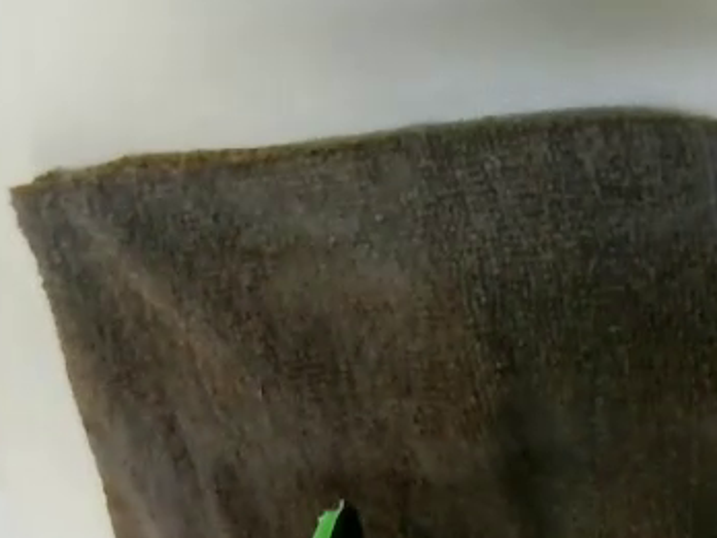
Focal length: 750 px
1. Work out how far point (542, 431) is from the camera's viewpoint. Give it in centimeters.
13.9 cm from the camera.
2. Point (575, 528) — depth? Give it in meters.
0.141 m or so.
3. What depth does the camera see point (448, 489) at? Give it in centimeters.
14.8 cm, roughly.
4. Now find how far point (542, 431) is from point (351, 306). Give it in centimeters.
That's roughly 4.4 cm.
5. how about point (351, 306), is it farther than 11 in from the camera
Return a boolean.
False
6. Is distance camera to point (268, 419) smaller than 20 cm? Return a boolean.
True
